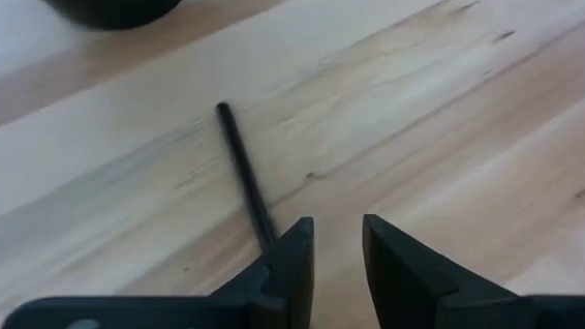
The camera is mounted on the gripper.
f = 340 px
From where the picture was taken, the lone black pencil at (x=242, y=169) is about 15.1 centimetres away.
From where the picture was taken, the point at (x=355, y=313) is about 12.7 centimetres away.
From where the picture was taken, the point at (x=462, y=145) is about 15.4 centimetres away.
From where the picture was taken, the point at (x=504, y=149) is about 15.3 centimetres away.
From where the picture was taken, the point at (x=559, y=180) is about 14.6 centimetres away.
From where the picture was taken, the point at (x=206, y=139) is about 15.8 centimetres away.
